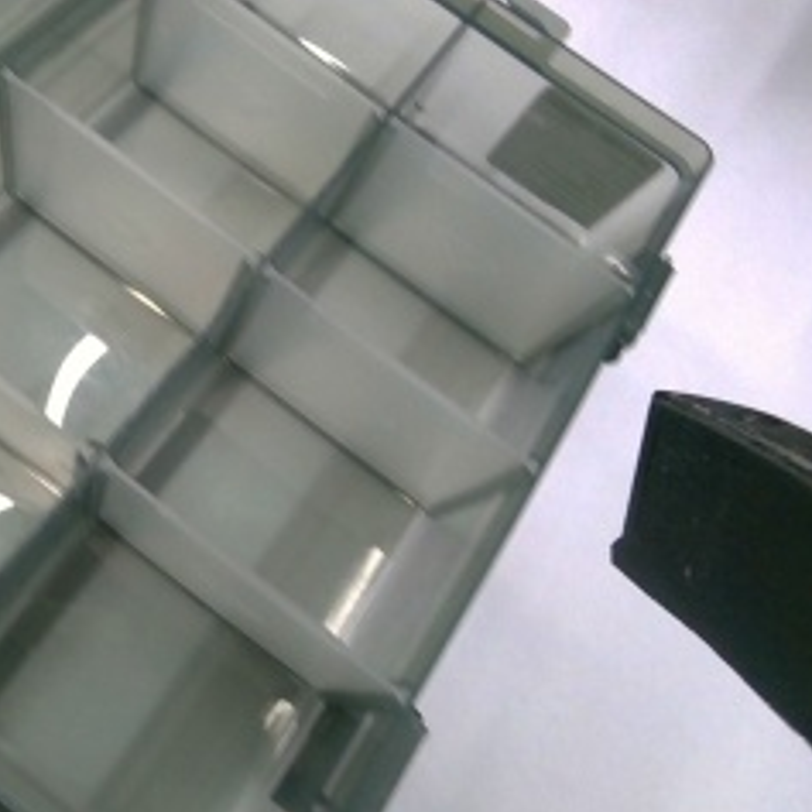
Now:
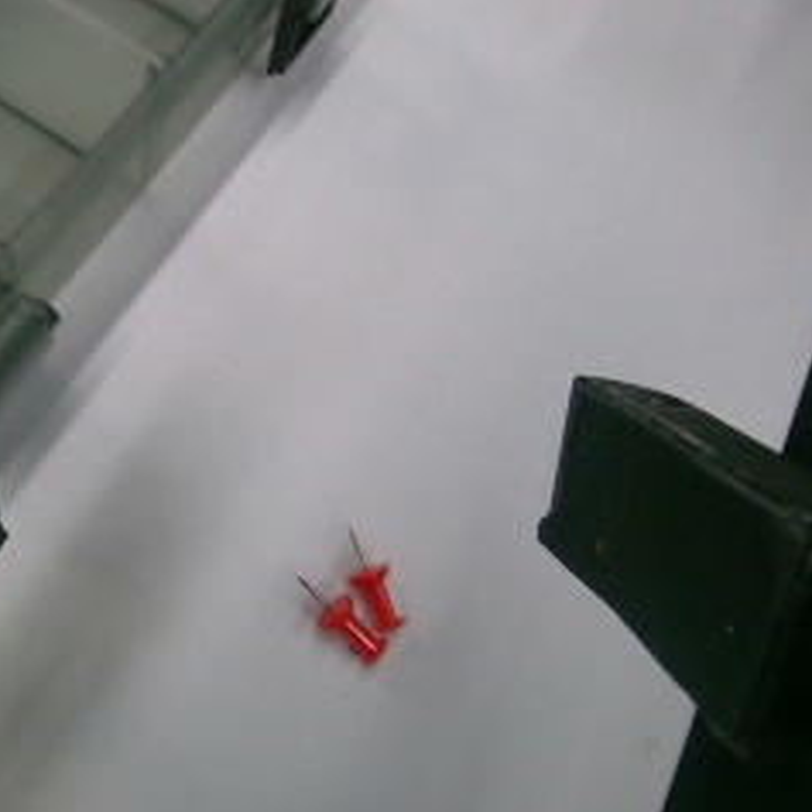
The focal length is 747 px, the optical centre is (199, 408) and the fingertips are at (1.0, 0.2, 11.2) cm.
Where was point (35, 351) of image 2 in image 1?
[409, 767]
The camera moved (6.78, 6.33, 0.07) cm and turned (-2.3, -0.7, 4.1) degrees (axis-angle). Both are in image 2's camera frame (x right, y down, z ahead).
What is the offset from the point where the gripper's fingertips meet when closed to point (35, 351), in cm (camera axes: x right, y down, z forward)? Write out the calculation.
Match in image 1: (409, 767)
Lens distortion: small
Without the rotation = (409, 767) rotated by (2.3, 0.7, -4.1) degrees = (439, 716)
Shift in x = 439 - 35 = 404 px
Pixels from centre = 439 - 199 = 240 px
Depth = (focal length * move right - pixels from centre * move ahead) / shift = (747 * 6.78 - 240 * 0.07) / 404 = (5064.66 - 16.8) / 404 = 5047.86 / 404 = 12.5 cm
Right of the camera = (x - centre x) * depth / focal length = (35 - 199) * 12.5 / 747 = -2.7 cm
Down from the camera = (y - centre y) * depth / focal length = (351 - 408) * 12.5 / 747 = -1.0 cm
Offset = (right, down, depth) - fingertips = (-2.7, -1.0, 12.5) - (1.0, 0.2, 11.2) = (-3.7, -1.2, 1.3) cm
Would closing now pinch that exact spot? no
